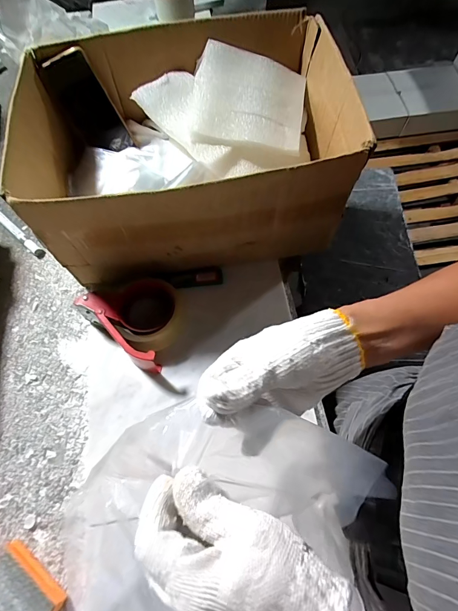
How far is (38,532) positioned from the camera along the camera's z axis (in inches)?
17.02

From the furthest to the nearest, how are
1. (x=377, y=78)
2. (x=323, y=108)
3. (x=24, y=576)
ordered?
1. (x=377, y=78)
2. (x=323, y=108)
3. (x=24, y=576)

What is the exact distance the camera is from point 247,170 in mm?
517

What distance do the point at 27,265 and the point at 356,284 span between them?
0.632 meters

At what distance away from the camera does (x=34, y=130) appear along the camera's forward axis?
48.9 cm

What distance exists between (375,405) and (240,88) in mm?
483

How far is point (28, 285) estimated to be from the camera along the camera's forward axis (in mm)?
582

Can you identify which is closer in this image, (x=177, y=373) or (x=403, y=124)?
(x=177, y=373)

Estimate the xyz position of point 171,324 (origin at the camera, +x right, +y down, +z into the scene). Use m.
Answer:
(-0.082, 0.027, 0.493)

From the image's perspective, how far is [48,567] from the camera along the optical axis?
41.5cm

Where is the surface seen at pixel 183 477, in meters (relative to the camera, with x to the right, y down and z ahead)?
(-0.030, 0.112, 0.226)

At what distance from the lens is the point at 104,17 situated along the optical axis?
0.955 metres

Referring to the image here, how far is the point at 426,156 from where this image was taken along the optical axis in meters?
1.456

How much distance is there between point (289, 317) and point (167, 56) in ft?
1.498

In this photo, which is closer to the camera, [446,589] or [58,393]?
[446,589]

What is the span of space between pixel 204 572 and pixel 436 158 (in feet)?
5.673

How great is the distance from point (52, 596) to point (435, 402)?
17.47 inches

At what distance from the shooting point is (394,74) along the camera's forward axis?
1.452 metres

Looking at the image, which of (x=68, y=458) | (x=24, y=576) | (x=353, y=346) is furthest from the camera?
(x=68, y=458)

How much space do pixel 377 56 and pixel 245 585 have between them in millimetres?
2186

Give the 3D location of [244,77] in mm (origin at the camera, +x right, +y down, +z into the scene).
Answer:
(23, -349, 527)

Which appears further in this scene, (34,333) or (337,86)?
(34,333)

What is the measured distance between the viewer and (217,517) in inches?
8.32
